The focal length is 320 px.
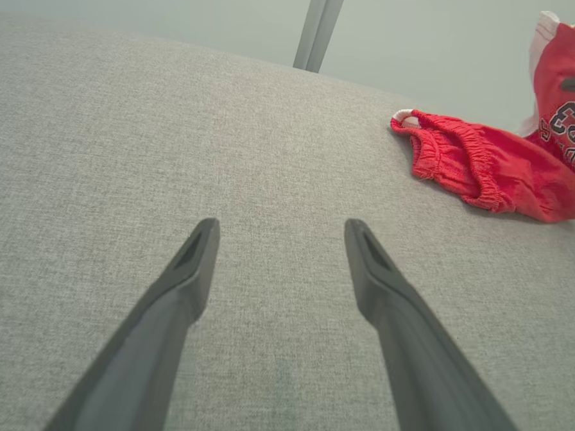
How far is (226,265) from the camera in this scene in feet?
0.574

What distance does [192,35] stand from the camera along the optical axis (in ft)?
2.176

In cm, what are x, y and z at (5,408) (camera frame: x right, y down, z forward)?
(-11.2, 7.7, 11.4)

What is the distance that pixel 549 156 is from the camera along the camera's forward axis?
273 mm

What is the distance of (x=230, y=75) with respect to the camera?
0.335 m

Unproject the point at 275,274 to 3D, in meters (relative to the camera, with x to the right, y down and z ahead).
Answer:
(-0.006, 0.034, 0.180)

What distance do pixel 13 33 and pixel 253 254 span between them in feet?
1.150

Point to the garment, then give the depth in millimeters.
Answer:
(503, 164), 271 millimeters

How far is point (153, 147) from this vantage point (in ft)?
0.716

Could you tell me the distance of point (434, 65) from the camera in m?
0.775

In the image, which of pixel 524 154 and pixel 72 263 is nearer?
pixel 72 263

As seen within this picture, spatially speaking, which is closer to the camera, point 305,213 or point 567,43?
point 305,213

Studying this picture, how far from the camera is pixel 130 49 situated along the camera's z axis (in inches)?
12.76

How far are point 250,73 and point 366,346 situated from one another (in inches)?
12.22

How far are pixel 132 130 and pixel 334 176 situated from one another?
15.7cm

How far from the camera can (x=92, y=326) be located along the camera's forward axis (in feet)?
0.455

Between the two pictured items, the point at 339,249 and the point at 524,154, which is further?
the point at 524,154

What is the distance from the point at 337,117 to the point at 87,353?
0.944 feet
